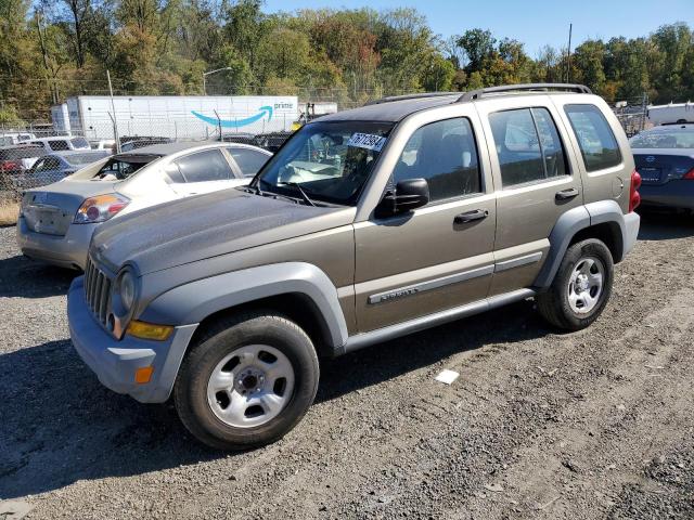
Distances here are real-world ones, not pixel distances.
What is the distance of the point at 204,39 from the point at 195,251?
2859 inches

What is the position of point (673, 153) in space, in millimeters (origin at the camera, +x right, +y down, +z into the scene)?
(4659, -1522, 8328)

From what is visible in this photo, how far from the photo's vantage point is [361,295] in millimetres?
3543

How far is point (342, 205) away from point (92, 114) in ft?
92.9

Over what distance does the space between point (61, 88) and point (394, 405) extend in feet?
171

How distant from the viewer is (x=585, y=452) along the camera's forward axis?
10.6 feet

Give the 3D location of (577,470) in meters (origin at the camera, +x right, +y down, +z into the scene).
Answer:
(1.21, 1.10, 3.06)

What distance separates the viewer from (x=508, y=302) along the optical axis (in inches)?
170

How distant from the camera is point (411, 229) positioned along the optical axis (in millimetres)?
3660

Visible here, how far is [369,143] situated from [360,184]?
1.13 feet

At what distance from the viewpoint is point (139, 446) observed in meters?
3.40

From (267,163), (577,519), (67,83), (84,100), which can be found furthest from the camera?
(67,83)

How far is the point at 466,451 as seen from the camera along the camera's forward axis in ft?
10.7

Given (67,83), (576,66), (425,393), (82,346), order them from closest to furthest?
1. (82,346)
2. (425,393)
3. (67,83)
4. (576,66)

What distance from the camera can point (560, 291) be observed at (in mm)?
4582

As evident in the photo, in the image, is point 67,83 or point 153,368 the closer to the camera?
point 153,368

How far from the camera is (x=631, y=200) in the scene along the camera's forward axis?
5055mm

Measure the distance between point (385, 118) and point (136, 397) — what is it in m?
2.33

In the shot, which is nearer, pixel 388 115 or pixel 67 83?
pixel 388 115

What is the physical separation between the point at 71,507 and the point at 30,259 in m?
4.80

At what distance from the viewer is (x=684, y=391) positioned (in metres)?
3.86

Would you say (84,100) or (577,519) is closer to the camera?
(577,519)

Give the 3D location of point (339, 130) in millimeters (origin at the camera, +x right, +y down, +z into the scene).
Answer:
(-51, -937, 4227)
